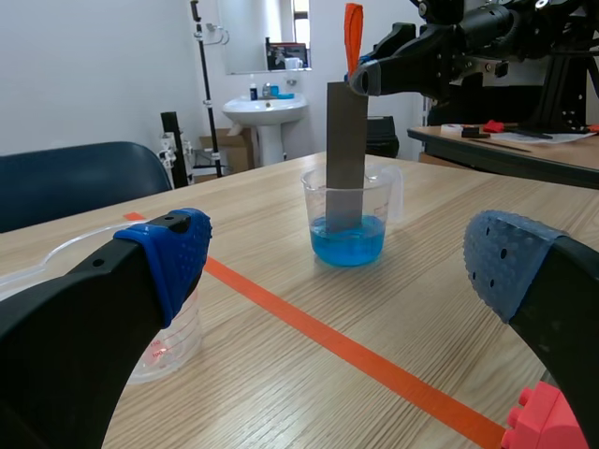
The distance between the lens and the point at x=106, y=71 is one thousand nine hundred thirty-nine millimetres.
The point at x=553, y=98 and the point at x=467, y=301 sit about one thousand fourteen millimetres from each other.
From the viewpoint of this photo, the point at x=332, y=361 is two hundred fifty-five millimetres away.
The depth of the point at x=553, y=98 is one thousand thirty millimetres.
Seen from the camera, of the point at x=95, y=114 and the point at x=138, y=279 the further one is the point at x=95, y=114.
